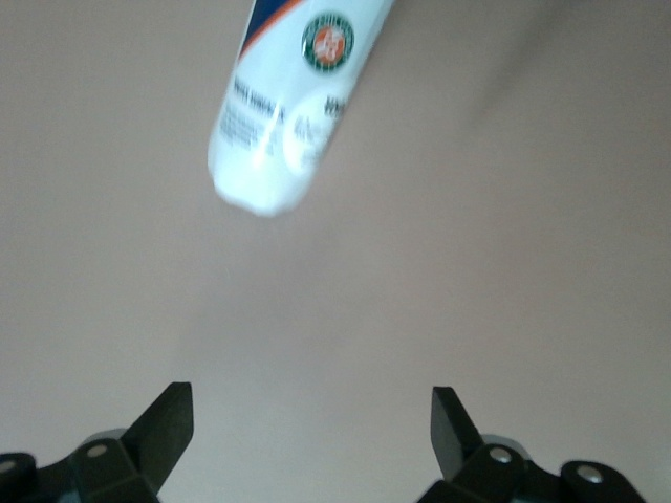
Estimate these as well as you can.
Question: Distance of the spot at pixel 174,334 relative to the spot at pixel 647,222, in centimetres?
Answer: Approximately 45.8 centimetres.

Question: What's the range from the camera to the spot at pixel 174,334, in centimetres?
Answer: Approximately 43.7 centimetres.

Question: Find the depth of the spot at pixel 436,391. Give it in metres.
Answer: Approximately 0.147 metres.

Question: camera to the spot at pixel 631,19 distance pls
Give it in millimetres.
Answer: Approximately 257 millimetres.

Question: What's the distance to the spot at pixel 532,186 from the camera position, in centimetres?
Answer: Approximately 32.2 centimetres.

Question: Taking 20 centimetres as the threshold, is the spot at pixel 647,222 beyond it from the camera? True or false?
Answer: True.

